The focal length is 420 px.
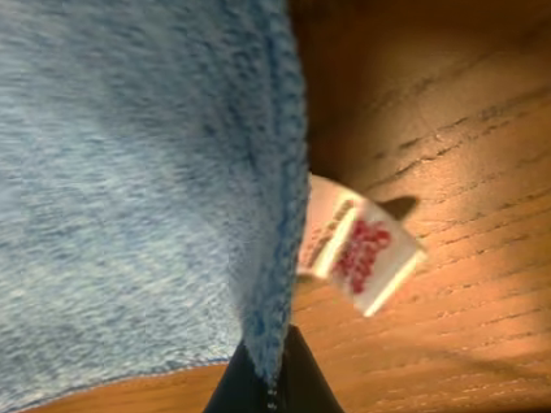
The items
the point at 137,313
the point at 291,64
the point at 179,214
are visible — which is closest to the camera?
the point at 291,64

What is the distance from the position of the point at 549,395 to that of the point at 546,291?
43mm

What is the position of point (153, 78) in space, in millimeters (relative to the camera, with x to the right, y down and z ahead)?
(-21, -22, 72)

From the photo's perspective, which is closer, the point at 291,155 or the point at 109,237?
the point at 291,155

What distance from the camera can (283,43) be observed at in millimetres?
64

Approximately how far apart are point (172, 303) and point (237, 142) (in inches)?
2.05

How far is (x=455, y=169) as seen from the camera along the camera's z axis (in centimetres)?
7.6

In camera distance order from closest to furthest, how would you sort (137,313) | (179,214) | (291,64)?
(291,64) → (179,214) → (137,313)

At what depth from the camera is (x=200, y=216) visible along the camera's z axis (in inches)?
3.49

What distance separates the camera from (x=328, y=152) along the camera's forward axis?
0.257 ft

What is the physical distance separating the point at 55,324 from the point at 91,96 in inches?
2.93

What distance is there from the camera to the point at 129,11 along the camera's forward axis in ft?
0.213

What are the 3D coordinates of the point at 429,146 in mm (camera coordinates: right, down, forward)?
(27, -11, 74)

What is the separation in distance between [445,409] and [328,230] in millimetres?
84

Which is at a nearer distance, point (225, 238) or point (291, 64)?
point (291, 64)

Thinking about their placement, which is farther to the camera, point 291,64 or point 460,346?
point 460,346

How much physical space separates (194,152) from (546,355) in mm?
98

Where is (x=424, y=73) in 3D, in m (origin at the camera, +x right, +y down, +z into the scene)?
(0.023, -0.021, 0.067)

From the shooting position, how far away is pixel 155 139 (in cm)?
7.9

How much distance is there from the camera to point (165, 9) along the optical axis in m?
0.064

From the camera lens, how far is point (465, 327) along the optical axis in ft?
0.339

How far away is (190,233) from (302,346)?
0.033 metres

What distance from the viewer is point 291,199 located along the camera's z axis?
0.251ft
